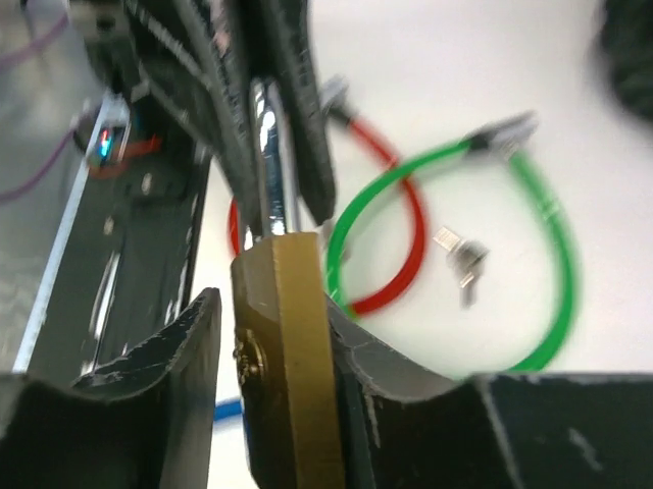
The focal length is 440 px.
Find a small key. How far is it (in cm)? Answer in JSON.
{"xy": [466, 252], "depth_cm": 35.2}
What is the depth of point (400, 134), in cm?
42.5
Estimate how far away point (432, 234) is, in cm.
36.6
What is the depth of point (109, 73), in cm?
35.0
